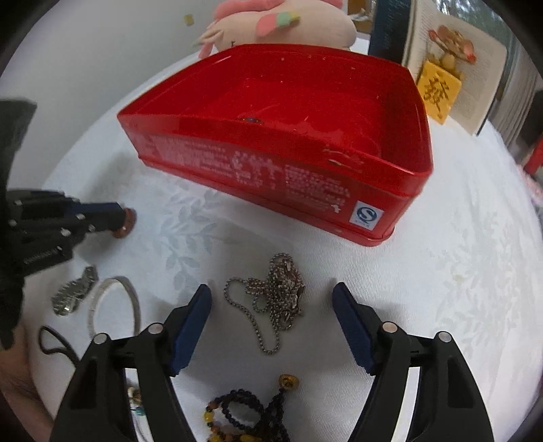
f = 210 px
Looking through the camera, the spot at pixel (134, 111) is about 5.9 inches away.
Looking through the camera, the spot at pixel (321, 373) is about 3.6 inches away.
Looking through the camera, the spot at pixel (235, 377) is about 3.7 inches away.
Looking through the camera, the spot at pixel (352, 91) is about 8.8 inches away.
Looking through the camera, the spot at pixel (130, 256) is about 5.4 inches away.
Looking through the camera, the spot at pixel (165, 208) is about 6.1 inches away.
